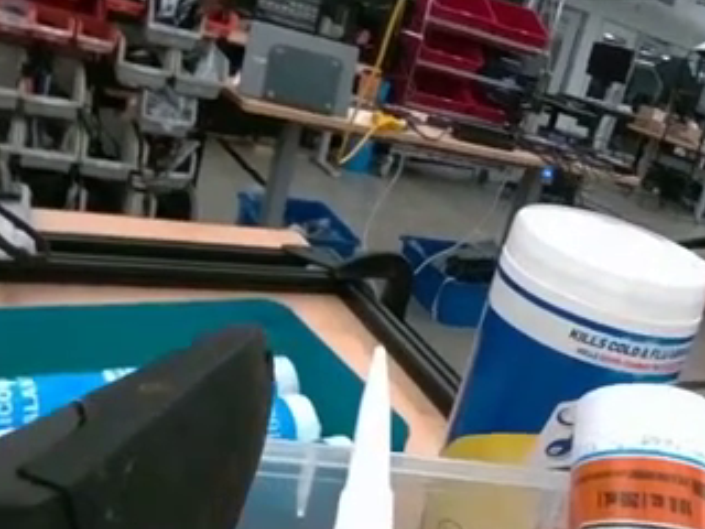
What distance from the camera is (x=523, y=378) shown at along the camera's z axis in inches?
13.39

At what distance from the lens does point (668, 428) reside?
0.197 metres

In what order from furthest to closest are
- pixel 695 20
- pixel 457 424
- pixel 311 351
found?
pixel 695 20 > pixel 311 351 > pixel 457 424

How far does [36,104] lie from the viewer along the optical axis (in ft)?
6.886

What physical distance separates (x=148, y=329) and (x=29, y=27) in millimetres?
1811

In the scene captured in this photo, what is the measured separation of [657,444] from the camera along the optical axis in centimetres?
19.5

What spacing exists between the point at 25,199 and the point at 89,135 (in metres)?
1.617

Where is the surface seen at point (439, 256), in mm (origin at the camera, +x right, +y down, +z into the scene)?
(379, -34, 3031)

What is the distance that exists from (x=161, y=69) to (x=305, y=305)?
1600 mm

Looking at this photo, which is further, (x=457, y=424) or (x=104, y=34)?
(x=104, y=34)

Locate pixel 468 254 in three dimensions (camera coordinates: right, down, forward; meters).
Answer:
(0.513, -0.044, 3.088)

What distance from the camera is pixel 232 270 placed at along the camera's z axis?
0.700m

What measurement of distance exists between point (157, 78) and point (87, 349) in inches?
69.44

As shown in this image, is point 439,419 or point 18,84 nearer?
point 439,419

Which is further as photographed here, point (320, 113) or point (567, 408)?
point (320, 113)

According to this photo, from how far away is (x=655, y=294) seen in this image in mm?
312

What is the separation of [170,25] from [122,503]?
2.162 metres

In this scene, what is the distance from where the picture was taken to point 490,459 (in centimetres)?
36.0

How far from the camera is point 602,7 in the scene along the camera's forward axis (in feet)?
16.872

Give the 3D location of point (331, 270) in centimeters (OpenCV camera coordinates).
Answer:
(-1.9, 0.5, 75.0)

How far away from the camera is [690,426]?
7.79 inches

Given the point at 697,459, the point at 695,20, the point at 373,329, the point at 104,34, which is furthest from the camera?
the point at 695,20

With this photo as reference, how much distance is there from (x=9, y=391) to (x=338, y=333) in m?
0.305
